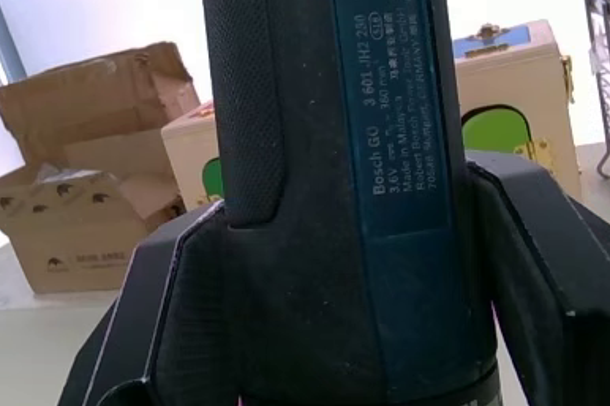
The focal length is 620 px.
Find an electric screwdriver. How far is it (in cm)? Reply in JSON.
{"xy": [364, 329], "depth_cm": 7.9}
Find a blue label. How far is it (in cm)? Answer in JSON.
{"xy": [433, 337], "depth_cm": 8.0}
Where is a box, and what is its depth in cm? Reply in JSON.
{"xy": [192, 136], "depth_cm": 45.6}
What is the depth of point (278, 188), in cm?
7.9
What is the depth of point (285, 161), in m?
0.079
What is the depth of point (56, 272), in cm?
53.2
